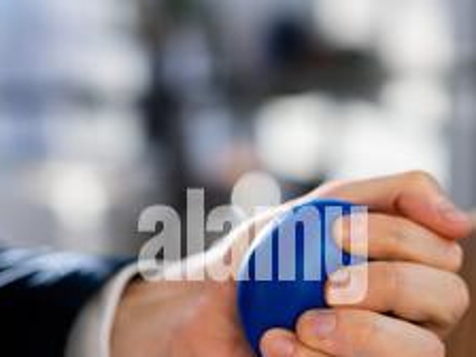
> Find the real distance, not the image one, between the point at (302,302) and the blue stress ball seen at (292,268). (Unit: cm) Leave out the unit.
1.5
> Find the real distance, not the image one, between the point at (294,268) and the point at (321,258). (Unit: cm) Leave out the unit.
1.2
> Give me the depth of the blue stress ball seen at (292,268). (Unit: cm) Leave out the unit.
54.8
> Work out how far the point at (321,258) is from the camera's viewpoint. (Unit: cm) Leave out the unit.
54.9
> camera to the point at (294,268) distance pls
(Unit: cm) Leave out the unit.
54.7
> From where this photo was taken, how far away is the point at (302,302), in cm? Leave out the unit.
55.2
